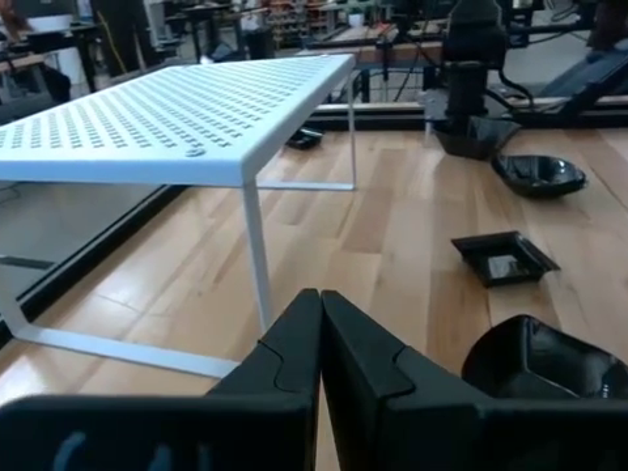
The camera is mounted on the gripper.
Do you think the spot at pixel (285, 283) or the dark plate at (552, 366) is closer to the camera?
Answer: dark plate at (552, 366)
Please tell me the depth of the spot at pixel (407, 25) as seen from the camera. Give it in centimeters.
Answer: 175.9
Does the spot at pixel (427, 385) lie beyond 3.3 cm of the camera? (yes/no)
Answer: yes
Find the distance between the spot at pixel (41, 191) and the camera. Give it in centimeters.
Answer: 292.3
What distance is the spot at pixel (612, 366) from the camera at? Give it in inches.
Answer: 9.0
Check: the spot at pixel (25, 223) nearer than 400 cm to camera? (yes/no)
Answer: yes
